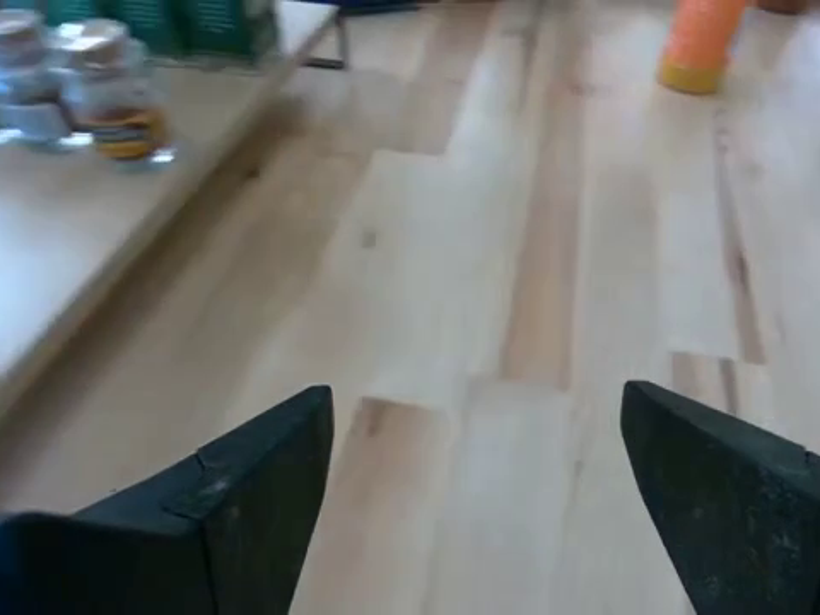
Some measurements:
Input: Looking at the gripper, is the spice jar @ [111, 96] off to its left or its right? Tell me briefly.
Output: Relative to the gripper, the spice jar @ [111, 96] is on the left.
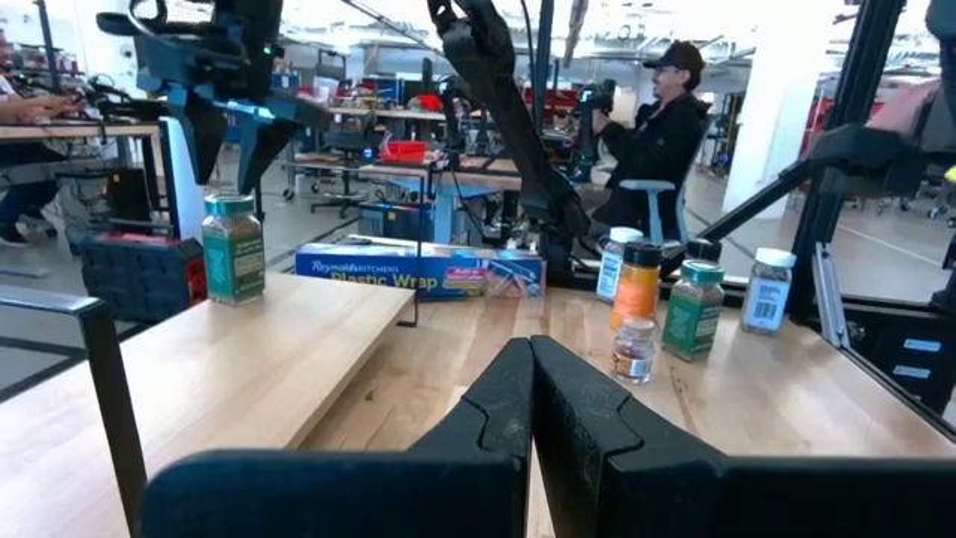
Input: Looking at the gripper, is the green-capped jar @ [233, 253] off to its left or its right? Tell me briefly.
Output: Relative to the gripper, the green-capped jar @ [233, 253] is on the left.
